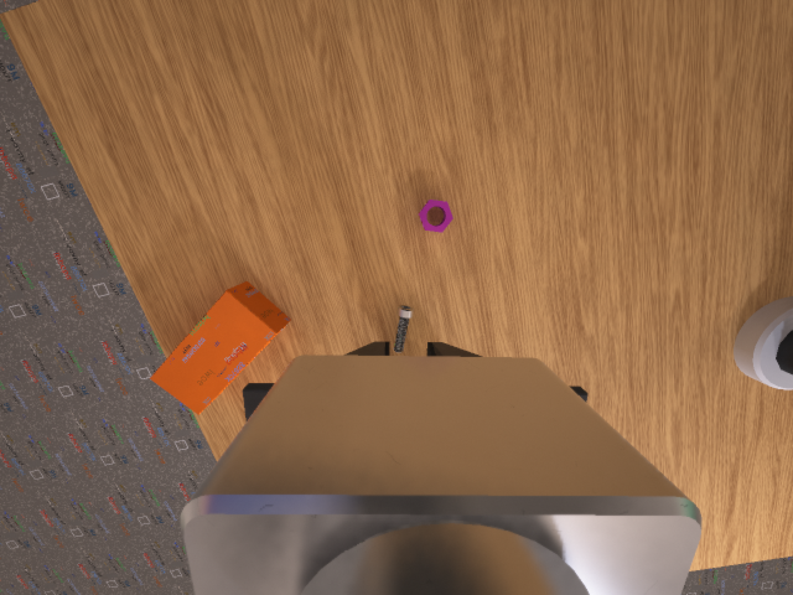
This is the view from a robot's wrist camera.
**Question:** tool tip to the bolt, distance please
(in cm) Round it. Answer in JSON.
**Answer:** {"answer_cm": 11}

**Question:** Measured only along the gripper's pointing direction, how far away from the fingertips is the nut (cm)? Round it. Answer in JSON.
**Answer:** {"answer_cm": 11}

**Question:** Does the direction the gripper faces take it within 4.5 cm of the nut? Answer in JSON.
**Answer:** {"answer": false}

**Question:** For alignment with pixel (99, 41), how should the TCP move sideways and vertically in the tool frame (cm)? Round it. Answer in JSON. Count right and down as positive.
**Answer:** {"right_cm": -24, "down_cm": -21}

